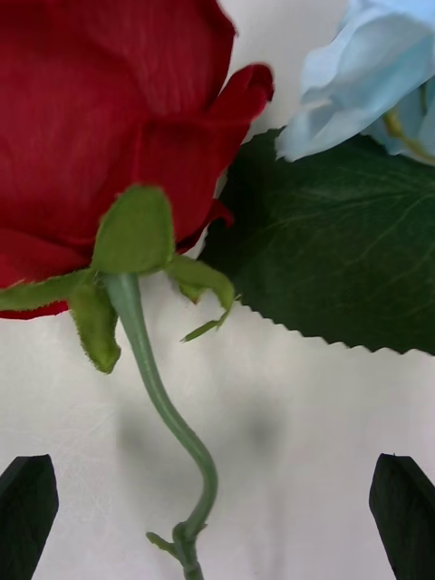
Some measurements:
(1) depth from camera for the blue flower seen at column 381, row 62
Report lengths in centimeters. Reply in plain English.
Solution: Relative to the camera, the blue flower seen at column 381, row 62 sits at a depth of 7.4 centimeters.
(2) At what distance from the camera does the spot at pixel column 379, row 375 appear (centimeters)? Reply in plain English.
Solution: Looking through the camera, the spot at pixel column 379, row 375 is about 14.1 centimeters away.
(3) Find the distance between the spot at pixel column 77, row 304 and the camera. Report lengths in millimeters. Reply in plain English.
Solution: From where the picture was taken, the spot at pixel column 77, row 304 is about 93 millimeters away.
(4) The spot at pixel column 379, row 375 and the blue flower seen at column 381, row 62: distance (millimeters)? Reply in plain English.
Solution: The segment joining the spot at pixel column 379, row 375 and the blue flower seen at column 381, row 62 has a length of 110 millimeters.
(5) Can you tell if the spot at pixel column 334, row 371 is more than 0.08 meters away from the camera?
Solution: yes
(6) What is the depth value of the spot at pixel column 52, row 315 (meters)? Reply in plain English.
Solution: Relative to the camera, the spot at pixel column 52, row 315 sits at a depth of 0.133 meters.
